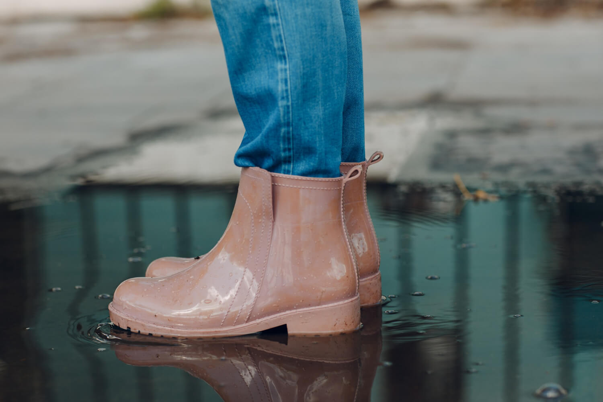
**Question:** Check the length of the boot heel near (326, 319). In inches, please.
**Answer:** Roughly 3.2in

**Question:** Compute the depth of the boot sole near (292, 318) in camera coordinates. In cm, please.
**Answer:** Roughly 117.8cm

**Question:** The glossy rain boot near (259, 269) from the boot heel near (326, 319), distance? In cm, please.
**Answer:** Roughly 9.3cm

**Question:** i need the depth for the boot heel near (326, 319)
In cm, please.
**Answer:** Roughly 117.5cm

